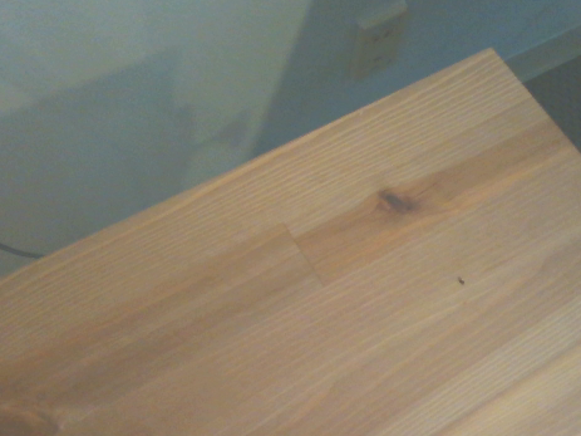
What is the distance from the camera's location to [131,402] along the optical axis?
37.1 cm

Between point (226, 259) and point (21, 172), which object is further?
point (21, 172)

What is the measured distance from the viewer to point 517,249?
42.5 centimetres

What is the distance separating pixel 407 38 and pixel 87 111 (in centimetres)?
45.9

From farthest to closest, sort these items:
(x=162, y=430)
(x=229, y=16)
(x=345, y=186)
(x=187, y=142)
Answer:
(x=187, y=142)
(x=229, y=16)
(x=345, y=186)
(x=162, y=430)

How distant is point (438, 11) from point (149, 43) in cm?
43.4

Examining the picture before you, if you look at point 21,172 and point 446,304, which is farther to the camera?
point 21,172

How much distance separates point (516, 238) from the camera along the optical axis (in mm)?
428

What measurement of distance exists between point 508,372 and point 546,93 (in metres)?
1.085

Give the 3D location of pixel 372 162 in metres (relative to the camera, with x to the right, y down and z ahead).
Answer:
(0.048, -0.032, 0.443)

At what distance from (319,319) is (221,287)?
0.055m

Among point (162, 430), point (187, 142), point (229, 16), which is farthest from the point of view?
point (187, 142)

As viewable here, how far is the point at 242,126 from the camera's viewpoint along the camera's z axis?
1018 millimetres

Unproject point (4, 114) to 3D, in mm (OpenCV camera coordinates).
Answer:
(-281, -101, 761)

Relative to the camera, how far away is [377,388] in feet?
1.256

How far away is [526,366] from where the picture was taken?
39.5cm

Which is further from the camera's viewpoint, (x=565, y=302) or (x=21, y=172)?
(x=21, y=172)

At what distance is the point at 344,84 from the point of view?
106.7 centimetres

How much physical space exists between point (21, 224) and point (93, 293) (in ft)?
1.963

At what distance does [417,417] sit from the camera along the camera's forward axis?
0.378 meters

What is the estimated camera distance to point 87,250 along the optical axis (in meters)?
0.405

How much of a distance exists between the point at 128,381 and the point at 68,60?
0.453 metres

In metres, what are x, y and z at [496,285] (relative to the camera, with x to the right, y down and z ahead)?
(0.113, 0.037, 0.414)
